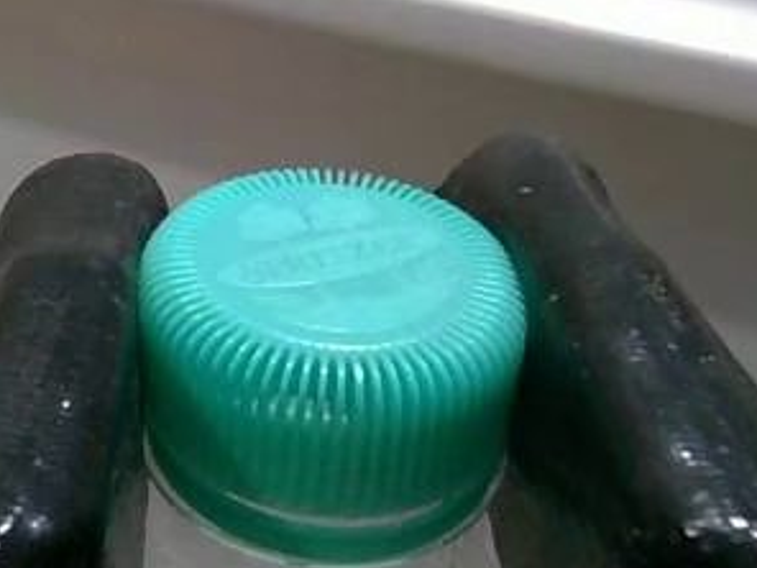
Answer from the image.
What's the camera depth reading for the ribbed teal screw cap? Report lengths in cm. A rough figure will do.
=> Roughly 7 cm from the viewpoint.
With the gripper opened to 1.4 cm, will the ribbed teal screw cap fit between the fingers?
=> No
